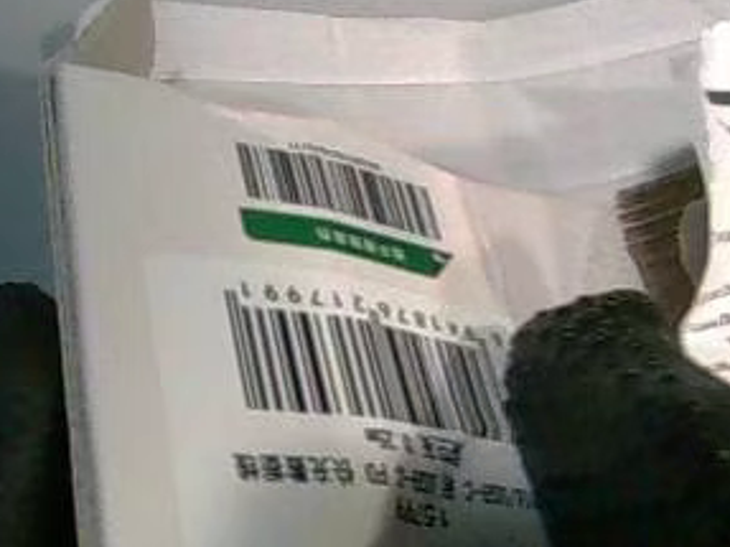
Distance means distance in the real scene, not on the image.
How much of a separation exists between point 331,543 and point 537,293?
54 millimetres

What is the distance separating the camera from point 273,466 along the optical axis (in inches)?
3.36

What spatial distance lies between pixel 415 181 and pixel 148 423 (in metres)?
0.06

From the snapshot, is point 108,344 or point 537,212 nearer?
point 108,344

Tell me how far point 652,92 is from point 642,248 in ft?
0.09

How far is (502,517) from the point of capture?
9.7 centimetres

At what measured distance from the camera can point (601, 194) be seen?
139 mm

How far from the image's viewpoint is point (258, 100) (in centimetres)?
13.7

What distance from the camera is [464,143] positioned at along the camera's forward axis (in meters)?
0.14

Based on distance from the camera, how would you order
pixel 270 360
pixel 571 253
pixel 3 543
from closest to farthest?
pixel 3 543
pixel 270 360
pixel 571 253

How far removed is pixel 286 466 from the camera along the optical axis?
0.09 m

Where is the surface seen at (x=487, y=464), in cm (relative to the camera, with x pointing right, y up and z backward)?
(1.1, -1.8, -10.0)

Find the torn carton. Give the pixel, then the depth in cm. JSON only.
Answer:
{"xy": [309, 415], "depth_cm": 9.0}

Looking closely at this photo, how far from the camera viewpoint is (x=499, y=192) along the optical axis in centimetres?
13.8

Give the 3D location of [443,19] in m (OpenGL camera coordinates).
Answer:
(0.011, 0.037, -0.151)

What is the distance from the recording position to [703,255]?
0.441 feet

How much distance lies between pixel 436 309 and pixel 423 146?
35mm

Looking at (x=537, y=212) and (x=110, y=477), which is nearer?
(x=110, y=477)
